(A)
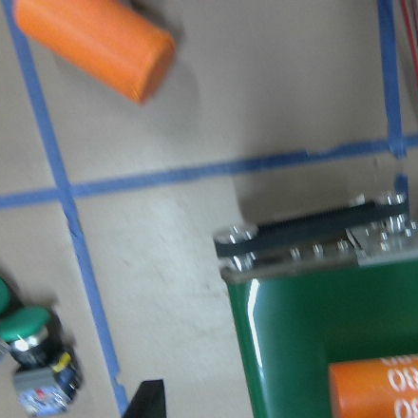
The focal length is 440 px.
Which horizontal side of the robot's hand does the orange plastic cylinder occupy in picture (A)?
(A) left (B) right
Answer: (B)
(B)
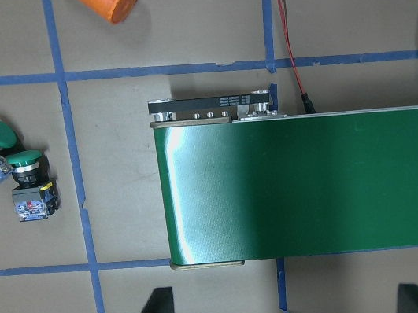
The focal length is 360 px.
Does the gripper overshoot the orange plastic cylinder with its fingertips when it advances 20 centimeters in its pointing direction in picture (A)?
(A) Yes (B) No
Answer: (A)
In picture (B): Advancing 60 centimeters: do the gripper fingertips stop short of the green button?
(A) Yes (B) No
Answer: (B)
